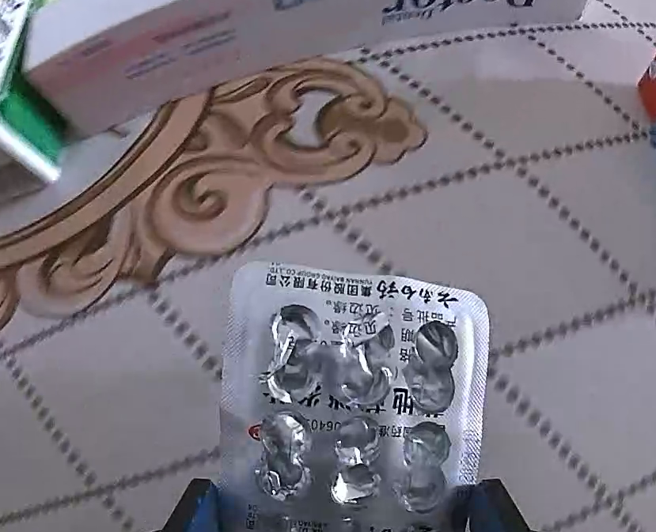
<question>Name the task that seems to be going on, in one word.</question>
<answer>Grasping</answer>
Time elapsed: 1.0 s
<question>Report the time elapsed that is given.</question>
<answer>The time elapsed is 1.0 s.</answer>
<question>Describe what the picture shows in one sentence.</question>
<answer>A silver blister pack with Chinese printing is between dark gripper tips above a pale patterned surface, with some boxes near the top edge.</answer>
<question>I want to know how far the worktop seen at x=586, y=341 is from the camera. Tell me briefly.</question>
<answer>0.146 m from the camera.</answer>
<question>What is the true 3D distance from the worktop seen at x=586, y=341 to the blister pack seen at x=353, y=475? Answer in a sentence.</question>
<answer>It's about 0.096 m.</answer>
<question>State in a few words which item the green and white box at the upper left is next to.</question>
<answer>The long pale box with printed text</answer>
